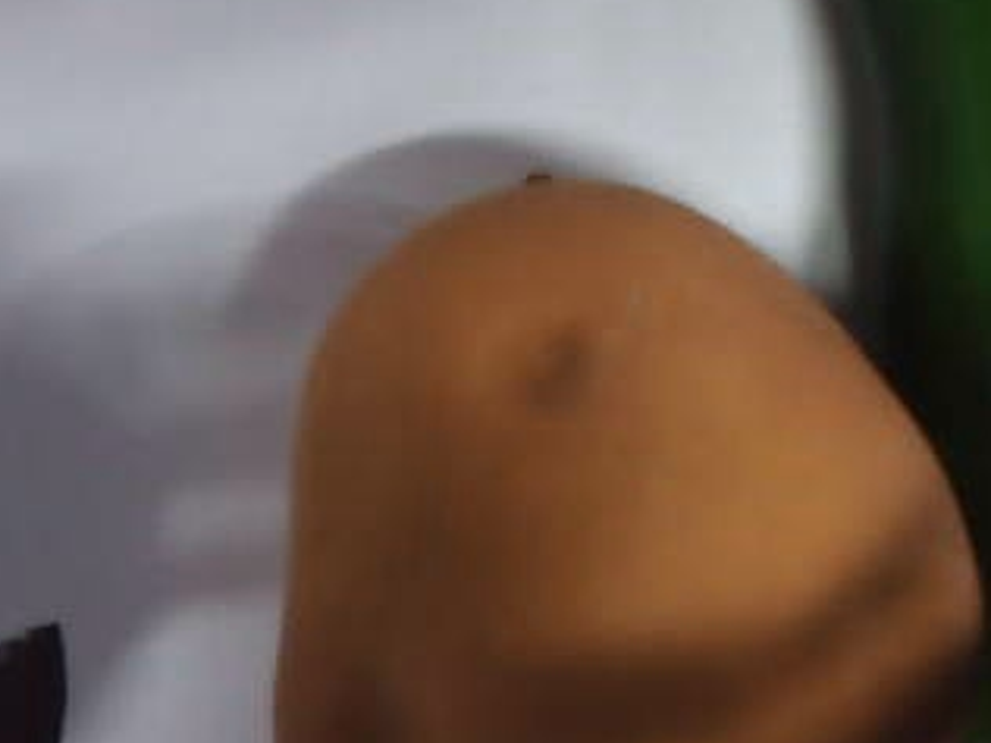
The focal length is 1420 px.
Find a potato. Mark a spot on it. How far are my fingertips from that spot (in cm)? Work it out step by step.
Where the fingertips would meet: at (550, 669), depth ≈ 13.3 cm
Potato: at (622, 666), depth ≈ 11.4 cm
Forward = object depth - fingertip depth = 11.4 - 13.3 = -1.9 cm
Right of the fingertips ≈ 0.6 cm
Down from the fingertips ≈ -0.4 cm
Straight-line distance = √(forward² + right² + down²) = √((-1.9)² + 0.6² + (-0.4)²) = 2.0 cm
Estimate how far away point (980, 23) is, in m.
0.147
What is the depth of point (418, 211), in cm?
17.1
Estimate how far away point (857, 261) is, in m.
0.176
